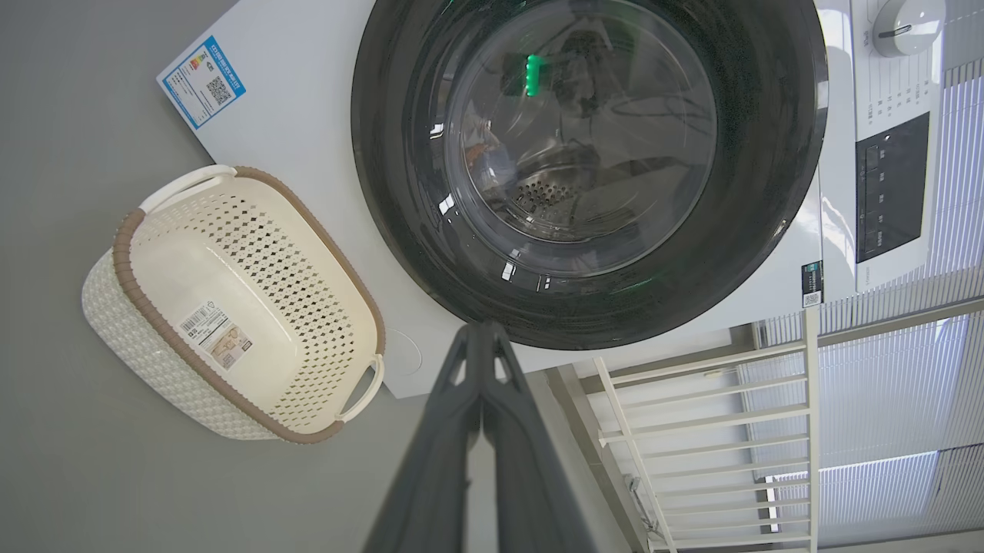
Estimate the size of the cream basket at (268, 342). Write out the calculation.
Physical span ≈ 28.6 cm
Edge pixels: (141, 205), (343, 423)
Span in the image = √((343 - 141)² + (423 - 205)²) = 297 px
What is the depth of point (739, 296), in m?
0.45
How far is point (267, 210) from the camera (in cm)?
46.6
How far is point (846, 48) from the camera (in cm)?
31.4
